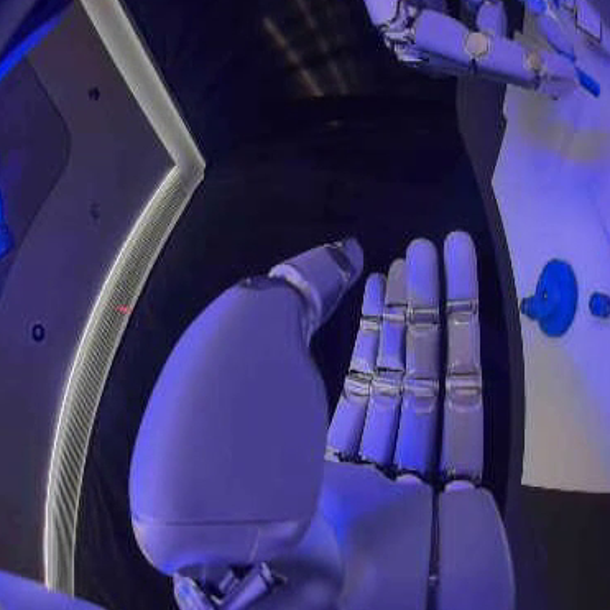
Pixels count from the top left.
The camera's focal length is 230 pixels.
Distance of the point at column 191, row 196 from the lens? [m] 1.6 m
Estimate how far the point at column 191, row 196 lies from the point at column 134, row 283 in the physical scene. [m] 0.7 m
Less than 2.5 m from the camera: is that where the point at column 134, row 283 is? yes
